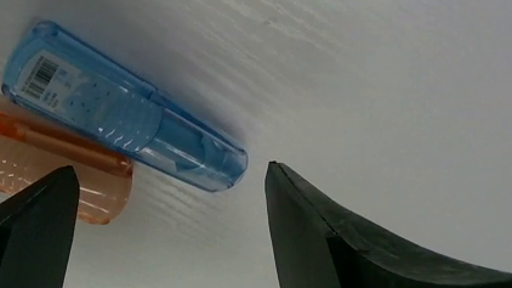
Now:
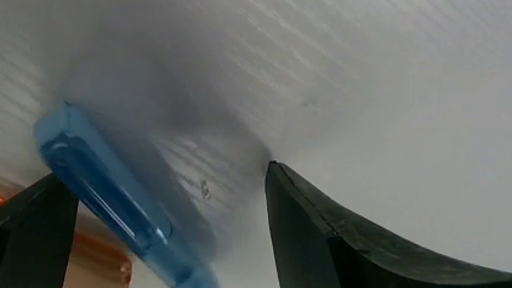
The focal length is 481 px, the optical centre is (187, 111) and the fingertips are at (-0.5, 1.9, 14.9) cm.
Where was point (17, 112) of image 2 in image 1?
[0, 29]
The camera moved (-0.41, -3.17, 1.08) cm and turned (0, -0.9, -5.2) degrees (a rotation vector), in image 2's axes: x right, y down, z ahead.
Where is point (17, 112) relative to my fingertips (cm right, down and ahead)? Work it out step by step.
In image 1: (0, 29)
Lens distortion: small
With the camera's turn undone = (0, 29) rotated by (0, 0.9, 5.2) degrees = (17, 13)
Disparity in y = 13 - 112 = -99 px
Pixels from centre = 13 - 111 = -98 px
Depth = (focal length * move down - pixels from centre * move ahead) / disparity = (481 * (-3.17) - (-98) * 1.08) / (-99) = (-1524.77 - (-105.84)) / (-99) = -1418.93 / (-99) = 14.3 cm
Right of the camera = (x - centre x) * depth / focal length = (17 - 187) * 14.3 / 481 = -5.1 cm
Down from the camera = (y - centre y) * depth / focal length = (112 - 111) * 14.3 / 481 = 0.0 cm
From the fingertips = (right, down, depth) - fingertips = (-5.1, 0.0, 14.3) - (-0.5, 1.9, 14.9) = (-4.6, -1.9, -0.6) cm
If I closed now, would that point be between the fingertips? no
